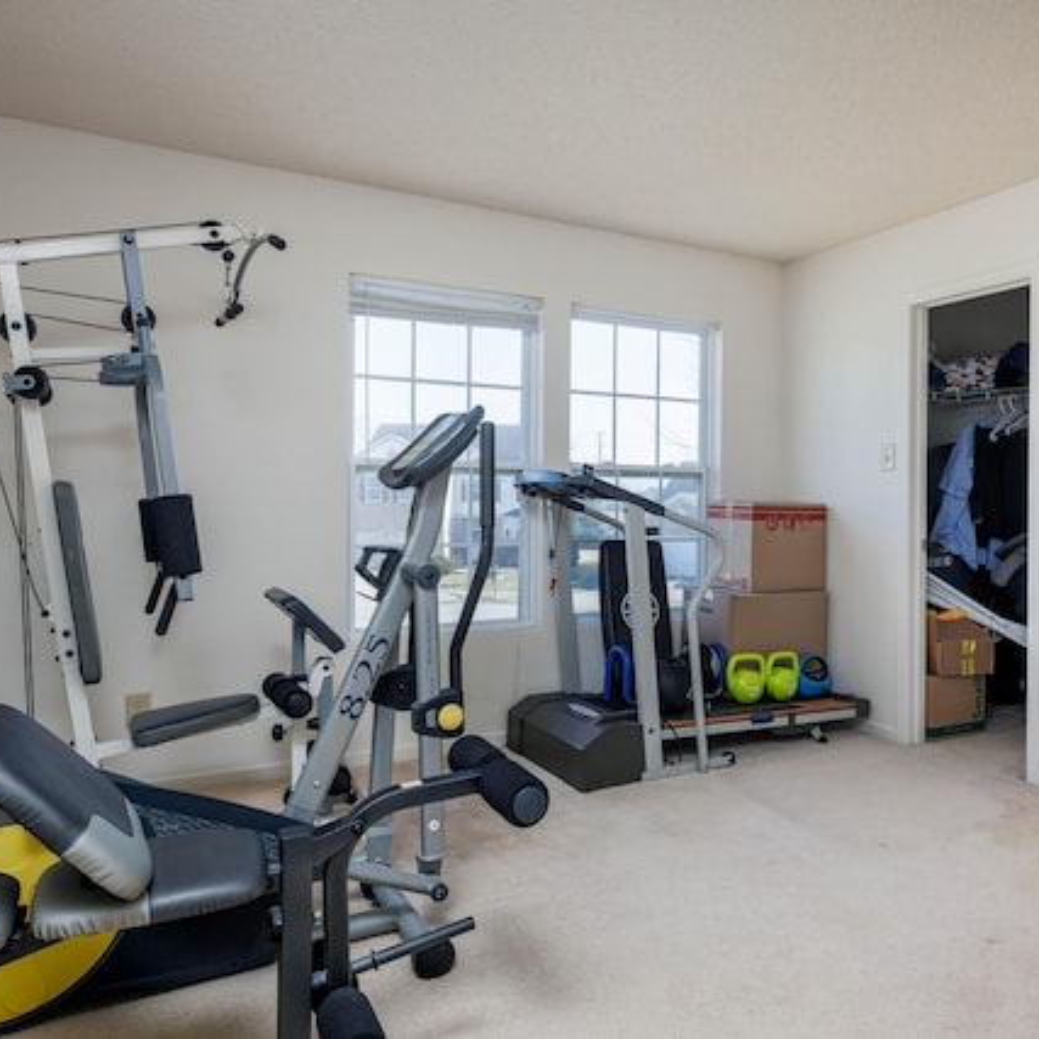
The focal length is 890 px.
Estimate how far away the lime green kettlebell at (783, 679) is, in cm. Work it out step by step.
Edge pixels: (782, 650), (782, 701)
Physical span ~ 23.6 cm
Span in pixels = 701 - 650 = 51 px
Distance from the camera = focal length * physical span / span in pixels = 890 * 23.6 / 51 = 411.8 cm
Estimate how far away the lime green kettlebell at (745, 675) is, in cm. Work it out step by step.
Edge pixels: (746, 651), (746, 704)
Physical span ~ 24.1 cm
Span in pixels = 704 - 651 = 53 px
Distance from the camera = focal length * physical span / span in pixels = 890 * 24.1 / 53 = 404.7 cm
